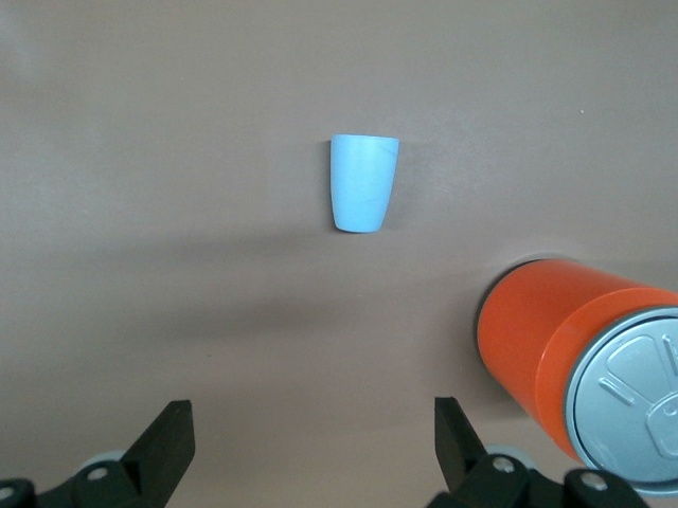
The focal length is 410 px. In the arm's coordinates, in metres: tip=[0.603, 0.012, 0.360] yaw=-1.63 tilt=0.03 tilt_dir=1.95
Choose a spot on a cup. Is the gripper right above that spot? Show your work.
Cup: pixel (363, 182)
Going straight down, the gripper lands at: (336, 266)
Gap right in the picture ≈ 0.032 m
Gap up in the picture ≈ 0.102 m
Picture right, in the arm's axes = (cos(yaw), sin(yaw)) = (cos(-1.63), sin(-1.63)) = (-0.059, -0.998)
Picture up, in the arm's axes = (-sin(yaw), cos(yaw)) = (0.998, -0.059)
Move = gap right * picture right + gap up * picture up = 0.032 * (-0.059, -0.998) + 0.102 * (0.998, -0.059) = (0.100, -0.038) m
Target = tip + move = (0.603, 0.012) + (0.100, -0.038) = (0.703, -0.026) m
Length of the move = sqrt(0.100^2 + (-0.038)^2) = 0.107 m
Lined up (within 0.02 m)? 0.107 >= 0.02, so no
